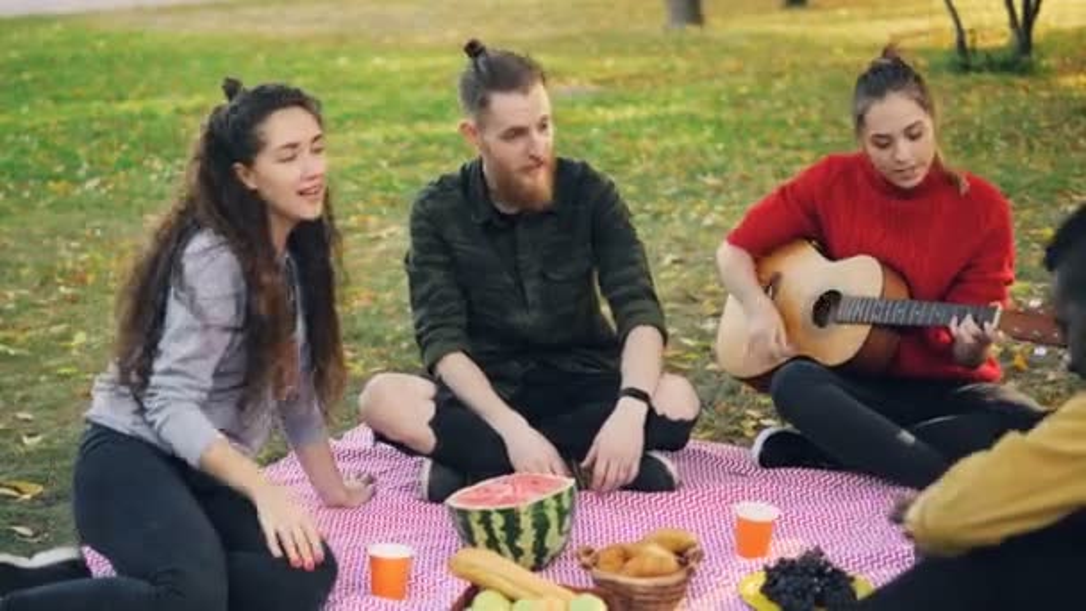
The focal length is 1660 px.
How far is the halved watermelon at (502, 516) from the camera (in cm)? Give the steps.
Edges: (444, 502), (576, 502)
Physical span ≈ 34.4 cm
Span in the image = 576 - 444 = 132 px
Depth = focal length * physical span / span in the image = 1660 * 34.4 / 132 = 432.6 cm
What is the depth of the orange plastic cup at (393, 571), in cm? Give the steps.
Edges: (390, 542), (390, 599)
Physical span ≈ 14.6 cm
Span in the image = 599 - 542 = 57 px
Depth = focal length * physical span / span in the image = 1660 * 14.6 / 57 = 425.2 cm
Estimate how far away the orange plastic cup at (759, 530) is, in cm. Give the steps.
Edges: (756, 501), (756, 559)
Physical span ≈ 15.6 cm
Span in the image = 559 - 501 = 58 px
Depth = focal length * physical span / span in the image = 1660 * 15.6 / 58 = 446.5 cm
